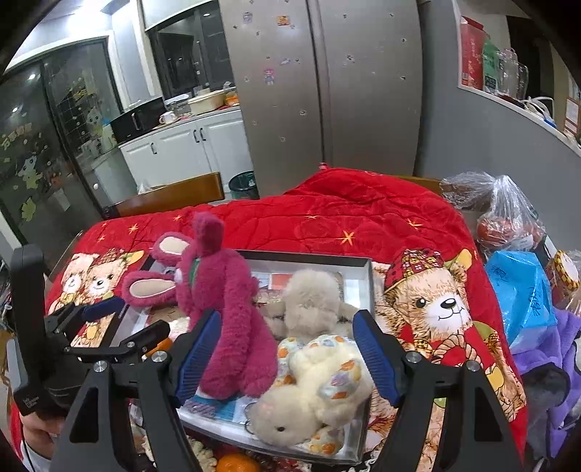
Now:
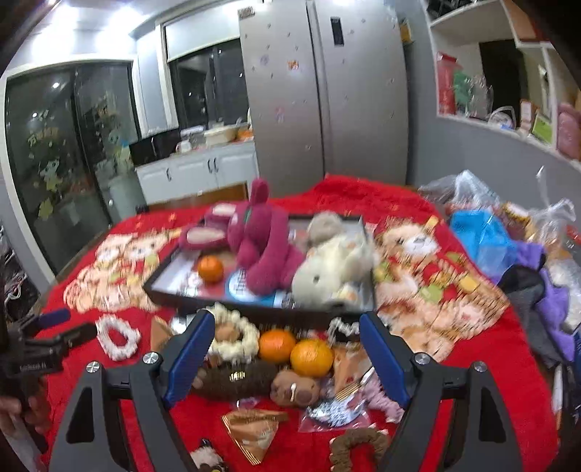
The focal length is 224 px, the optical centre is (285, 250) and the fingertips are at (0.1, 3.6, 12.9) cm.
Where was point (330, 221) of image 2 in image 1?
[318, 295]
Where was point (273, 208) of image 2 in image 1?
[229, 261]
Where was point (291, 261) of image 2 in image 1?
[257, 357]
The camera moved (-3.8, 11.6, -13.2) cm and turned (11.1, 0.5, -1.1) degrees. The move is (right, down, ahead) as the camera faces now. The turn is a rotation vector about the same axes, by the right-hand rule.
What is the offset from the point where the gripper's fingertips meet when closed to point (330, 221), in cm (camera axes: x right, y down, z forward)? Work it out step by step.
In image 1: (318, 295)
Lens distortion: small
Corrected for the turn = (318, 295) rotated by (-11.1, -0.5, 1.1) degrees = (317, 343)
Disparity in y = 343 - 221 = 122 px
Pixels from centre = 343 - 250 = 93 px
Depth = (focal length * move down - pixels from centre * move ahead) / disparity = (224 * 11.6 - 93 * (-13.2)) / 122 = (2598.4 - (-1227.6)) / 122 = 3826 / 122 = 31.4 cm
Right of the camera ≈ 6.4 cm
Down from the camera ≈ -4.2 cm
From the fingertips = (right, down, depth) - fingertips = (6.4, -4.2, 31.4) - (0.1, 3.6, 12.9) = (6.3, -7.8, 18.5) cm
Between the fingers? no
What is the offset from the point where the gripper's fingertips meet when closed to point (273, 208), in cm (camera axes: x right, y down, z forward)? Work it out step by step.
In image 1: (229, 261)
Lens distortion: small
Corrected for the turn = (229, 261) rotated by (-11.1, -0.5, 1.1) degrees = (225, 304)
Disparity in y = 304 - 208 = 96 px
Pixels from centre = 304 - 250 = 54 px
Depth = (focal length * move down - pixels from centre * move ahead) / disparity = (224 * 11.6 - 54 * (-13.2)) / 96 = (2598.4 - (-712.8)) / 96 = 3311.2 / 96 = 34.5 cm
Right of the camera ≈ -2.0 cm
Down from the camera ≈ -6.7 cm
From the fingertips = (right, down, depth) - fingertips = (-2.0, -6.7, 34.5) - (0.1, 3.6, 12.9) = (-2.1, -10.3, 21.6) cm
Between the fingers? no
